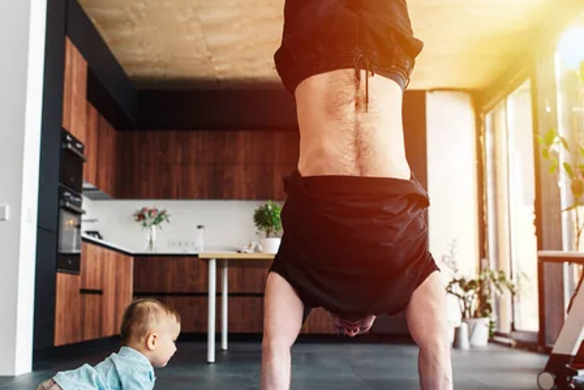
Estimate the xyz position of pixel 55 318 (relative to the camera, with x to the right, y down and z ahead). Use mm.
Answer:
(-1679, 878, 4630)

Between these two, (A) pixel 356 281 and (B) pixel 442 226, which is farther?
(B) pixel 442 226

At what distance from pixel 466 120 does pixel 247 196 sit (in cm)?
280

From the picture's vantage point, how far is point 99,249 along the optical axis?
6.03m

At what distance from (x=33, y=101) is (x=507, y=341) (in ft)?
17.1

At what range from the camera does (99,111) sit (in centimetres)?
732

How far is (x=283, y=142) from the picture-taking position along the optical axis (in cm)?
821

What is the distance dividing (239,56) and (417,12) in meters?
1.98

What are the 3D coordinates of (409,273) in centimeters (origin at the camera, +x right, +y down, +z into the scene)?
(32, 21, 181)

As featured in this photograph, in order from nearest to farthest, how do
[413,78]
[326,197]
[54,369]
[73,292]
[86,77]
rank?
[326,197], [54,369], [73,292], [86,77], [413,78]

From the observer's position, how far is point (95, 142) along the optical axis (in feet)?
22.7

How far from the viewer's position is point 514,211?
283 inches

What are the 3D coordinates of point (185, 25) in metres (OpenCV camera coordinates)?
(-0.99, -1.57, 6.21)

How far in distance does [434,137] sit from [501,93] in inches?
37.6

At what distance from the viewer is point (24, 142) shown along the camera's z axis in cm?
395

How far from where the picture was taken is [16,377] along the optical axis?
3.65m

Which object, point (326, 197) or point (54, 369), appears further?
point (54, 369)

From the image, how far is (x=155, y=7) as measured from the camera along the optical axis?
19.0 ft

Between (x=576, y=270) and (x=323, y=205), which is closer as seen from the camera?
(x=323, y=205)

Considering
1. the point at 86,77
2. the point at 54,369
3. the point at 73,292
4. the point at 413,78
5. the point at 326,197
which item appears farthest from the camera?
the point at 413,78

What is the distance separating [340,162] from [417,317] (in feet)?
1.54

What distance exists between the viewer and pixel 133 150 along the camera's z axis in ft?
26.4

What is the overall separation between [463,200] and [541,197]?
1998mm
